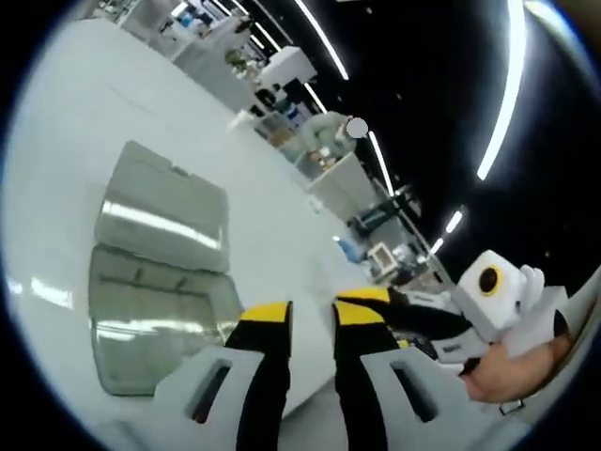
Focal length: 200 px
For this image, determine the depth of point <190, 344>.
0.149 m
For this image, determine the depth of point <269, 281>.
0.354 m
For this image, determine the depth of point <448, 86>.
1.779 m
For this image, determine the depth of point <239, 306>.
0.199 m
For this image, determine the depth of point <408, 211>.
4.870 m
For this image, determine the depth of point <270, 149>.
1.137 m
